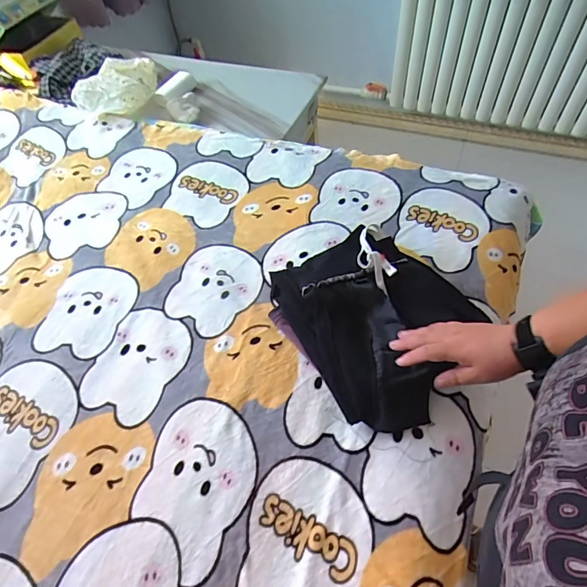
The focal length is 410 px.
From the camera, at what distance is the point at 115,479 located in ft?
2.096

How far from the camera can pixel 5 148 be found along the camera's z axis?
1.172 metres

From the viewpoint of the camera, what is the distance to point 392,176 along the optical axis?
970 millimetres

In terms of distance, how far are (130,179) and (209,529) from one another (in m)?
0.838

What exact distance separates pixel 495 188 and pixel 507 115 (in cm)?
134.8

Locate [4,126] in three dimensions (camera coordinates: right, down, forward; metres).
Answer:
(-0.842, -0.487, 1.203)

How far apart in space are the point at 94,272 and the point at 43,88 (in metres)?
0.803

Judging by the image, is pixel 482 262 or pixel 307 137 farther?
pixel 307 137

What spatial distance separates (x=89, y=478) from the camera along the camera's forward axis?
643 mm

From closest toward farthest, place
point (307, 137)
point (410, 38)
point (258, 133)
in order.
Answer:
point (258, 133)
point (307, 137)
point (410, 38)

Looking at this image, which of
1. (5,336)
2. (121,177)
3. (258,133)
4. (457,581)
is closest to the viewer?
(457,581)

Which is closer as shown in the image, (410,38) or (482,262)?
(482,262)

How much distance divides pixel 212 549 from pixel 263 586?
8.3 cm

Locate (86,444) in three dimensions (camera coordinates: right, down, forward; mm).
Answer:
(-339, 246, 673)

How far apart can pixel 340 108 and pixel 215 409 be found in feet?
6.483

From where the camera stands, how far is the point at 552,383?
0.305m

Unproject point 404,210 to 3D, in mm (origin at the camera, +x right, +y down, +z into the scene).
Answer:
(247, -183, 913)

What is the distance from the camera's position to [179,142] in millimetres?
1102

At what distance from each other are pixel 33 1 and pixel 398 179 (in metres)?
1.309

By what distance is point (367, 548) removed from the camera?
55.9cm

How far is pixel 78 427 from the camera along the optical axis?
27.22 inches

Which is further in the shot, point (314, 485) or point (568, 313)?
point (314, 485)

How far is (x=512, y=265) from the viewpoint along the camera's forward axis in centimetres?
84.4
